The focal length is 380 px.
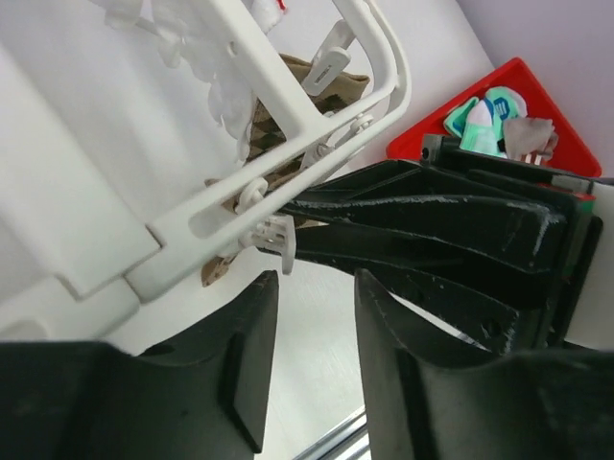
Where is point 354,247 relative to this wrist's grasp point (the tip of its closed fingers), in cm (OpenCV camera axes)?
(1.8, -1.1, 2.0)

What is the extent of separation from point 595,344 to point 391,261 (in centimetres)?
8.0

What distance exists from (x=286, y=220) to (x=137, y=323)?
1.096 feet

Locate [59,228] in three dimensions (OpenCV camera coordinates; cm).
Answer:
(-6.9, -0.1, 10.1)

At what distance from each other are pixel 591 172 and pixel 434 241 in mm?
790

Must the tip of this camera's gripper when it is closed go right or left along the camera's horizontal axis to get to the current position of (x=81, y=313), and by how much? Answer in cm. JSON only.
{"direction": "left", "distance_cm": 6.4}

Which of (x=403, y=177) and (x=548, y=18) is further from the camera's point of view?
(x=548, y=18)

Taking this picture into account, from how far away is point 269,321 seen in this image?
122 mm

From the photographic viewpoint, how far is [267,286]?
0.122 m

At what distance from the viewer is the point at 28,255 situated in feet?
0.324

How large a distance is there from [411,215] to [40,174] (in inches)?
4.88

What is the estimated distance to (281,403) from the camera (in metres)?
0.465

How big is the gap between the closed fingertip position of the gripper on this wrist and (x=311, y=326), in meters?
0.374

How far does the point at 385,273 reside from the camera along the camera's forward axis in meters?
0.163

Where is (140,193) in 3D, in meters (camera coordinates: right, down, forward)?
(-0.217, -0.048, 0.472)

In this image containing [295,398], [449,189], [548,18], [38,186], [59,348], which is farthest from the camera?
[548,18]

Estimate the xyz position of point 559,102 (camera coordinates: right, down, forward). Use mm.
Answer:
(521, -270, 778)

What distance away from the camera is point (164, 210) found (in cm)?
47.7

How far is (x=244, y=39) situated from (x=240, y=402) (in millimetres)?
129

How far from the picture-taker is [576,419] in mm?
30

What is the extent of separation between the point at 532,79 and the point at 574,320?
77.8 centimetres

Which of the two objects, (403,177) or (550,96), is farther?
(550,96)

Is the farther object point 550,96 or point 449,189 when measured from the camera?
point 550,96

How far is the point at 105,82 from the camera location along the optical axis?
493 mm

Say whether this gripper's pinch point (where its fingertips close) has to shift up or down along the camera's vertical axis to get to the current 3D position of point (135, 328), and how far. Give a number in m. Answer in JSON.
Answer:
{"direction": "down", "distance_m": 0.093}

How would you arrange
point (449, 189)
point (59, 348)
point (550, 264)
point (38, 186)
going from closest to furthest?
1. point (59, 348)
2. point (38, 186)
3. point (550, 264)
4. point (449, 189)

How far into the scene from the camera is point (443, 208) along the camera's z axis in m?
0.142
